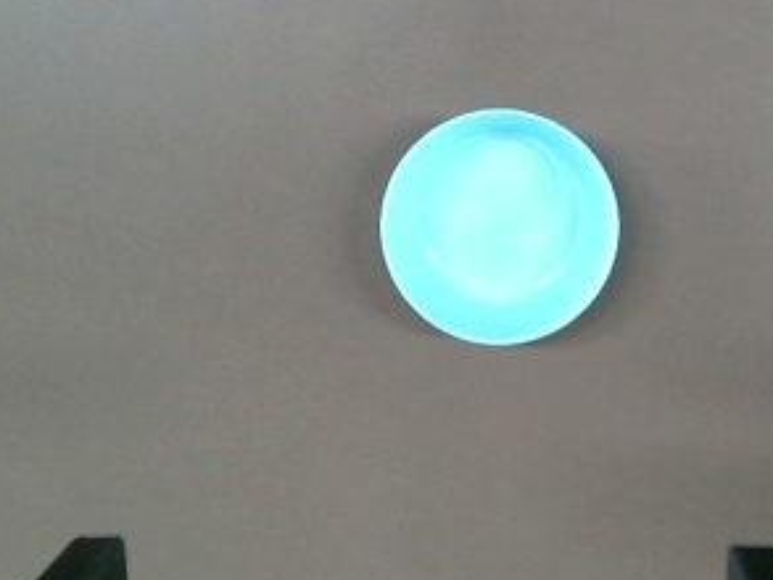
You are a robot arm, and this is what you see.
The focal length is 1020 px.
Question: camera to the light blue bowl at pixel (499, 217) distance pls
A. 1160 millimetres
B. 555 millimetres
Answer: B. 555 millimetres

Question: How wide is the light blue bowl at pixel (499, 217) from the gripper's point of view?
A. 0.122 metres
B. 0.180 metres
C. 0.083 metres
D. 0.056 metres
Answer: A. 0.122 metres

